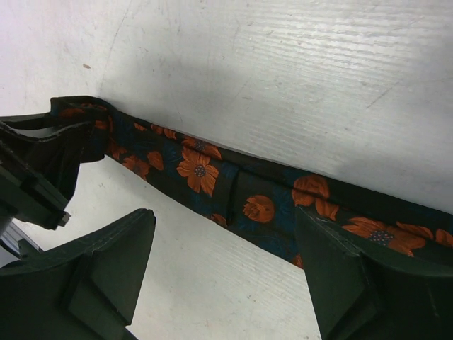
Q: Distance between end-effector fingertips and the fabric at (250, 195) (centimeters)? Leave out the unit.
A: 5.6
